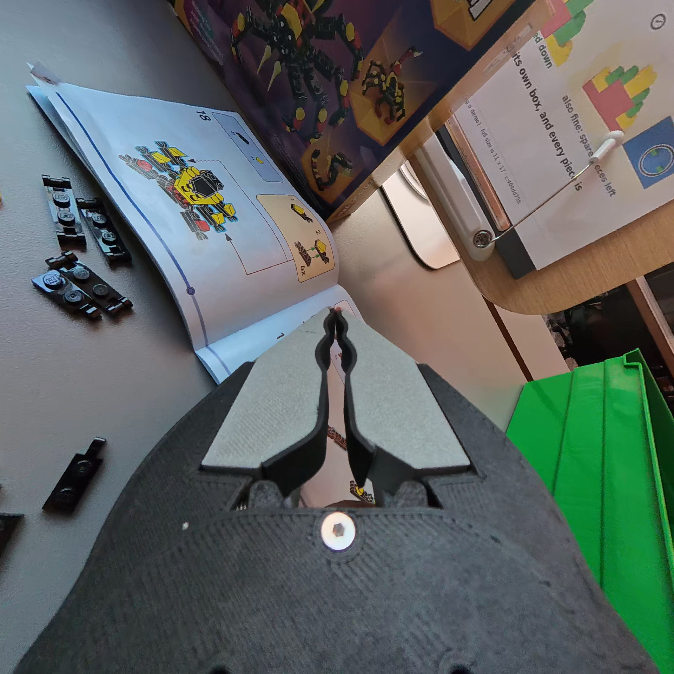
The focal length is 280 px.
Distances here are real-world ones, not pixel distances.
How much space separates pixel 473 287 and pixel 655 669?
0.331m

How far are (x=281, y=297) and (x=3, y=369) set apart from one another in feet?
0.342

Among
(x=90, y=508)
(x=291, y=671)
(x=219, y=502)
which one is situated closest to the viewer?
(x=291, y=671)

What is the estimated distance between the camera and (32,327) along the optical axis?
0.097m

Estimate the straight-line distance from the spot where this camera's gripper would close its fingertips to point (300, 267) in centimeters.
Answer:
3.3

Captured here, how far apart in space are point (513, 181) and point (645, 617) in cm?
22.9

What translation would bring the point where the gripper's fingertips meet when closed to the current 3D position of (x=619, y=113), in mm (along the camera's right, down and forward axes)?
(170, -120, 16)

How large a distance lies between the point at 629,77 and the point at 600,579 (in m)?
0.269

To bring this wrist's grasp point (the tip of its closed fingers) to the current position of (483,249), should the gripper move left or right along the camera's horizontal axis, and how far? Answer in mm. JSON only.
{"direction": "right", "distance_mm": 101}

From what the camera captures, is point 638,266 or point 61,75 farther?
point 638,266

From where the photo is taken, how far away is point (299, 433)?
7.2cm

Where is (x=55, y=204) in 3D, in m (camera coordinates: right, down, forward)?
(-0.109, -0.051, 0.110)

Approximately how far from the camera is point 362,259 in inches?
8.65

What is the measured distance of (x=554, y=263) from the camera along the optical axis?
20.0 cm

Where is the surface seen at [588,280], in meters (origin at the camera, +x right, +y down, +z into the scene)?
(0.176, -0.039, 0.198)

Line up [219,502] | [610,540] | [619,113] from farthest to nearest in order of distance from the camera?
1. [619,113]
2. [610,540]
3. [219,502]

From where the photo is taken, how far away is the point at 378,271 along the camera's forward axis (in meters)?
0.228

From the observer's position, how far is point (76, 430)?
9.6 centimetres

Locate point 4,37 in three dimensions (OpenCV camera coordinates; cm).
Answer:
(-13.8, -12.4, 11.7)

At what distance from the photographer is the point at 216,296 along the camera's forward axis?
0.125 meters

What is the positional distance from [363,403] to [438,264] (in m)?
0.247

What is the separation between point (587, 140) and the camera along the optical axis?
6.93 inches

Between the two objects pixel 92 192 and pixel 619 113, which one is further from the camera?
pixel 619 113

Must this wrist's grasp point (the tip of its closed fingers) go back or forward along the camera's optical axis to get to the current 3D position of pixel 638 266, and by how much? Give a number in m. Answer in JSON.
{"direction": "forward", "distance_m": 0.036}

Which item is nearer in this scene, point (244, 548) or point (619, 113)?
point (244, 548)

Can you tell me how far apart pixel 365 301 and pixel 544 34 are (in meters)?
0.189

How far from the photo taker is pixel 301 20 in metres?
0.141
